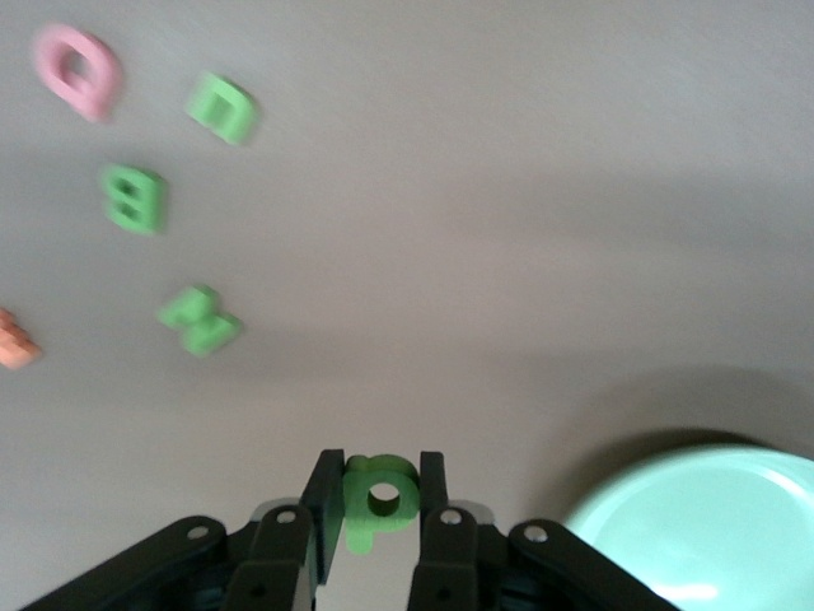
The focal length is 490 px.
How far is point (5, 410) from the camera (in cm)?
31.5
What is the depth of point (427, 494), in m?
0.132
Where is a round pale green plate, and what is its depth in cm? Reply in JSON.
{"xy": [710, 525], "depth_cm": 30.8}
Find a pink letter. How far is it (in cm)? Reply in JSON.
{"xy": [89, 92], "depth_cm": 23.7}
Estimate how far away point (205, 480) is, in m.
0.325
